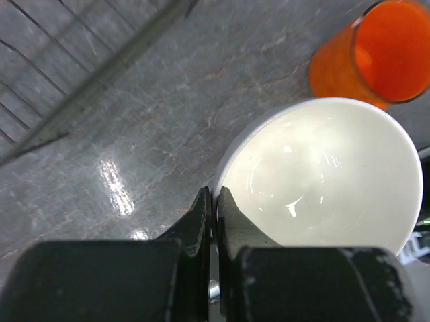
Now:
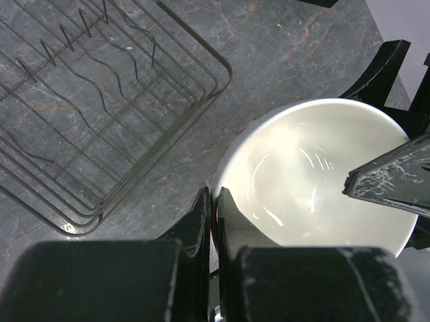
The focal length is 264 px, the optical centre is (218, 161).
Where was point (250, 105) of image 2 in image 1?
[282, 13]
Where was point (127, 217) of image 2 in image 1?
[98, 157]
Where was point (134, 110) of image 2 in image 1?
[112, 10]
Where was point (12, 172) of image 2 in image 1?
out of view
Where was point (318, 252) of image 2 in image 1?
on the gripper
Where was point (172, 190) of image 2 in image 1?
[159, 127]
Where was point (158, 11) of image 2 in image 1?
out of view
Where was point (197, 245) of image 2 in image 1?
on the gripper
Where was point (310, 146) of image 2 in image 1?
moved
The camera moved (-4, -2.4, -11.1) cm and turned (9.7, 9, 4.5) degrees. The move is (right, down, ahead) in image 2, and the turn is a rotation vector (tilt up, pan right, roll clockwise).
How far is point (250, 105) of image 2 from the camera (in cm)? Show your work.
Match in image 1: (282, 13)
Lens distortion: small
Corrected for the turn = (282, 13) rotated by (-9.7, -9, -4.5) degrees = (227, 67)
Disparity in y = 67 - 105 = -38 px
Pixels from centre = 67 - 161 = -94 px
Depth = (focal length * move down - pixels from centre * move ahead) / disparity = (264 * (-2.4) - (-94) * (-11.1)) / (-38) = (-633.6 - 1043.4) / (-38) = -1677 / (-38) = 44.1 cm
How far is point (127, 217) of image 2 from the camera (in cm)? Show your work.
Match in image 1: (98, 157)
Lens distortion: small
Corrected for the turn = (98, 157) rotated by (-9.7, -9, -4.5) degrees = (43, 216)
Disparity in x = 43 - 127 = -84 px
Pixels from centre = 43 - 218 = -175 px
Depth = (focal length * move right - pixels from centre * move ahead) / disparity = (264 * (-4) - (-175) * (-11.1)) / (-84) = (-1056 - 1942.5) / (-84) = -2998.5 / (-84) = 35.7 cm
